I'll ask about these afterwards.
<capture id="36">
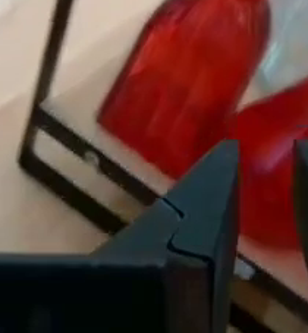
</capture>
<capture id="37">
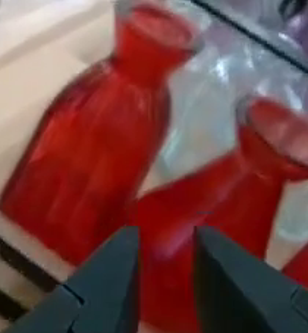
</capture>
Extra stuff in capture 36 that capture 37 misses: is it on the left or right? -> left
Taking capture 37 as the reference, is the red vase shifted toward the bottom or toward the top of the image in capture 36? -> toward the top
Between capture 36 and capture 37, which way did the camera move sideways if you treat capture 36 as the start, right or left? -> right
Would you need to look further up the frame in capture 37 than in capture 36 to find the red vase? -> no
